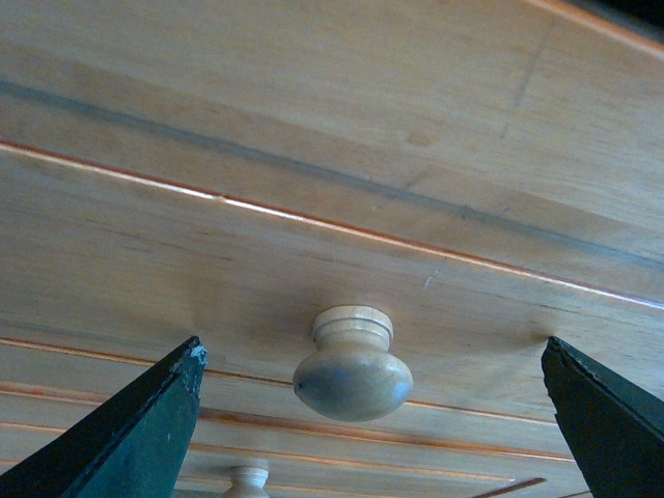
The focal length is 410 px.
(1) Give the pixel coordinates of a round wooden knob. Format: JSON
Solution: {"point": [353, 372]}
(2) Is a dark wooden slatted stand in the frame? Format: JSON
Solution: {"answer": false}
